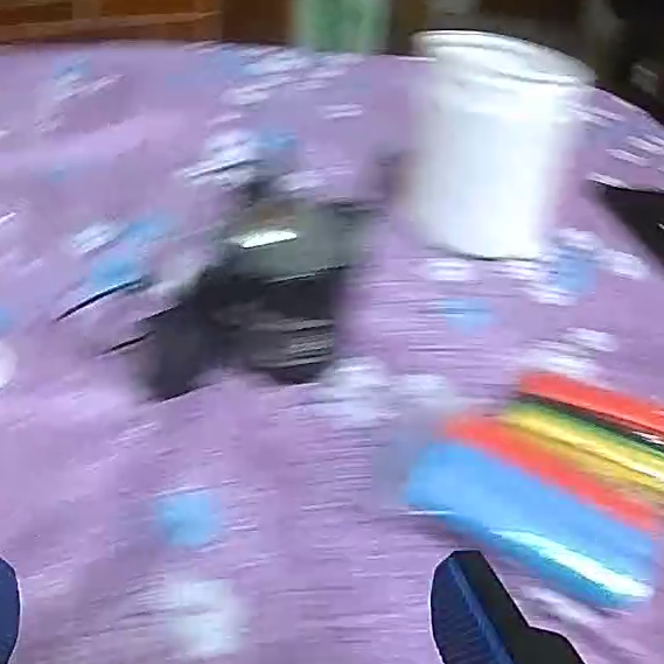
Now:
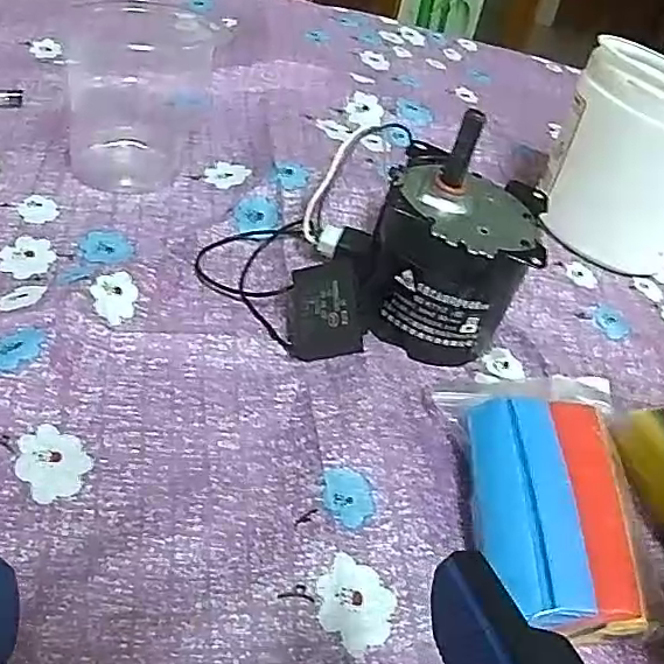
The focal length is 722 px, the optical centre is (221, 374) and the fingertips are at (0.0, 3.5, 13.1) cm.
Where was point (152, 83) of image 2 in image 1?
[29, 156]
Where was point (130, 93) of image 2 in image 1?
[10, 170]
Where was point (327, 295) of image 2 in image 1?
[185, 335]
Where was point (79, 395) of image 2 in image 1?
out of view
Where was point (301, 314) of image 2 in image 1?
[164, 356]
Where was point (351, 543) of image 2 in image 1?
[194, 561]
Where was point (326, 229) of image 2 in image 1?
[179, 274]
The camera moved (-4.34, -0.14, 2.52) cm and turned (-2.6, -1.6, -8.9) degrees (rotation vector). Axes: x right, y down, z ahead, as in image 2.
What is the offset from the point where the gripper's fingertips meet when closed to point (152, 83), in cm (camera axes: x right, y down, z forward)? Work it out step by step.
In image 1: (29, 156)
Lens distortion: too large to triangulate
Estimated depth ≈ 27.8 cm
Right of the camera ≈ -2.9 cm
Down from the camera ≈ -11.9 cm
Offset = (right, down, depth) − fingertips = (-2.9, -11.9, 27.8) − (0.0, 3.5, 13.1) = (-2.9, -15.4, 14.7) cm
Would closing now pinch that exact spot? no
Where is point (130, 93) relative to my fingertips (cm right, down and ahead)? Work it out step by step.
In image 1: (10, 170)
Lens distortion: too large to triangulate
Estimated depth ≈ 27.9 cm
Right of the camera ≈ -3.8 cm
Down from the camera ≈ -11.5 cm
Offset = (right, down, depth) − fingertips = (-3.8, -11.5, 27.9) − (0.0, 3.5, 13.1) = (-3.8, -15.0, 14.8) cm
Would closing now pinch that exact spot? no
